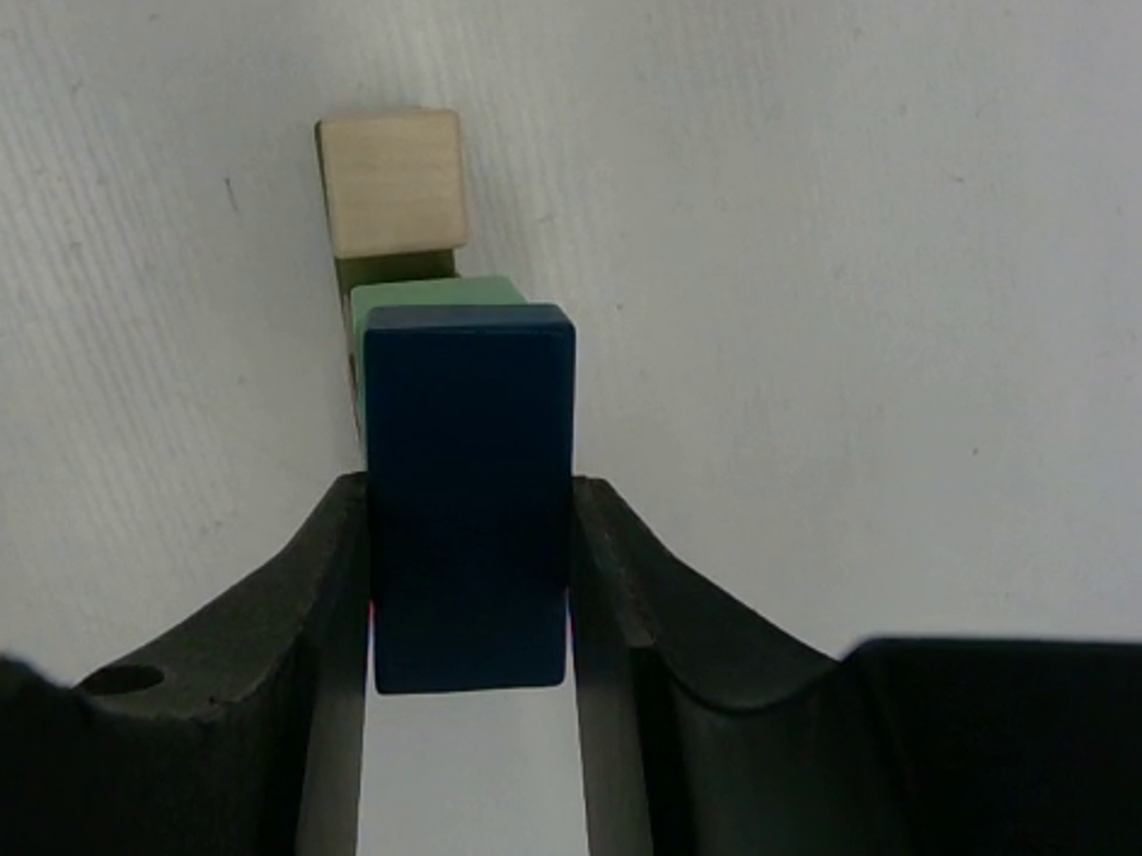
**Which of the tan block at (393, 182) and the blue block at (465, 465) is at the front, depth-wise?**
The blue block

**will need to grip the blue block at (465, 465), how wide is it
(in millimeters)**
28 mm

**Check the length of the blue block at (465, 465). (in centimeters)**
5.6 cm

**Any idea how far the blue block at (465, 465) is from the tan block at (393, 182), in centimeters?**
8.8 cm

